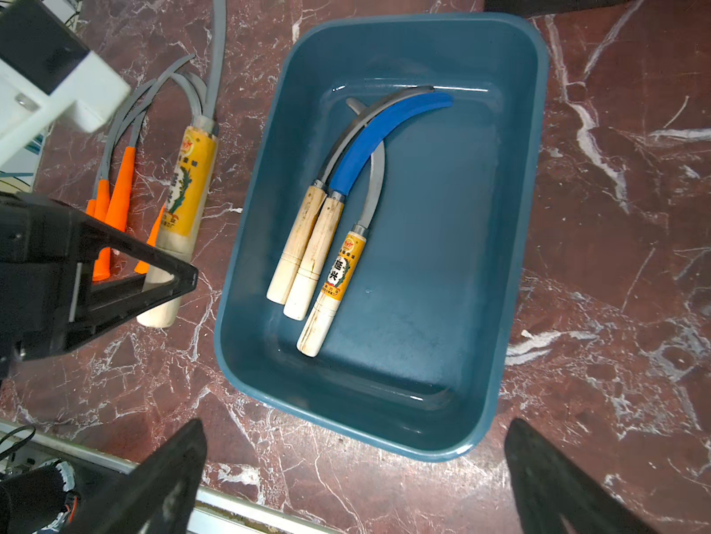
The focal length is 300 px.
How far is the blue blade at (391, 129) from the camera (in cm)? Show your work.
Actual span ≈ 15.1 cm
Edges: (330, 182), (436, 91)
Span in pixels = √((436 - 330)² + (182 - 91)²) = 140 px
Depth = focal length · actual span / span in pixels = 300 · 15.1 / 140 = 32.4 cm
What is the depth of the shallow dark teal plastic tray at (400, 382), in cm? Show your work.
Actual span ≈ 25.1 cm
Edges: (247, 197), (523, 248)
Span in pixels = √((523 - 247)² + (248 - 197)²) = 281 px
Depth = focal length · actual span / span in pixels = 300 · 25.1 / 281 = 26.8 cm
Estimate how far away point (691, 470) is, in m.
0.235
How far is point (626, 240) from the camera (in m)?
0.272
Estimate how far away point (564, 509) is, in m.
0.072
